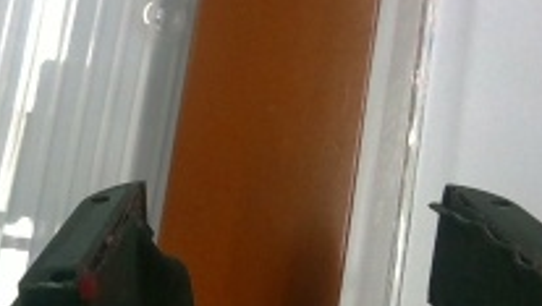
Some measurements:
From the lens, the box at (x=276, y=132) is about 152 millimetres away.
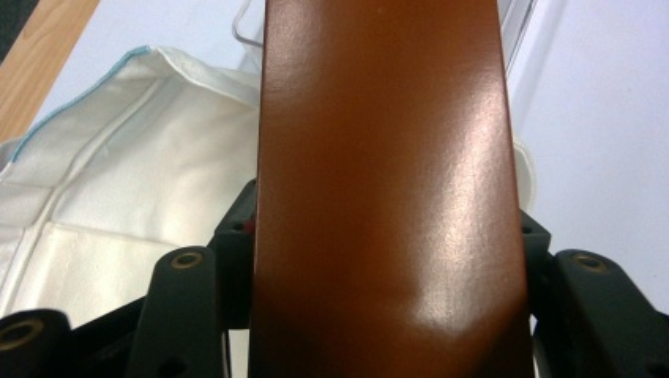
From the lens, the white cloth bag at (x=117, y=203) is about 219 millimetres away.
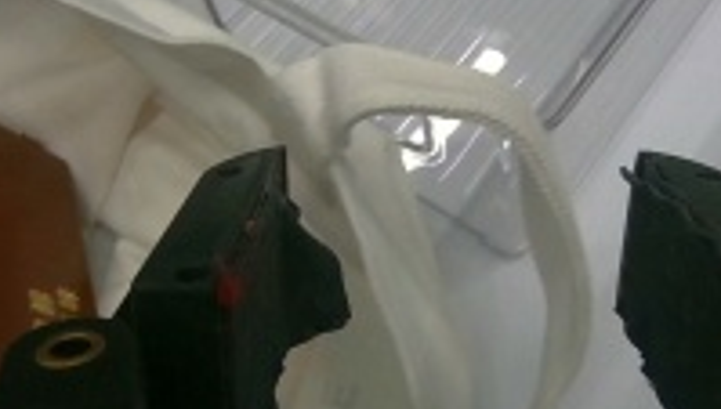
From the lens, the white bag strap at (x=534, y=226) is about 162 millimetres away.
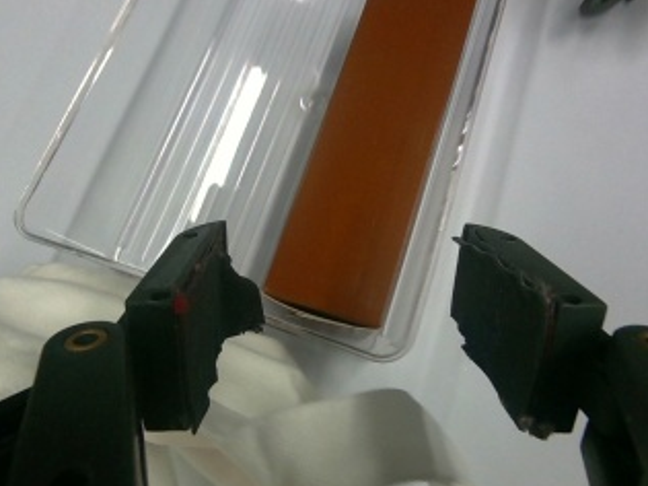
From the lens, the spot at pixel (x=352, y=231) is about 179 millimetres away.
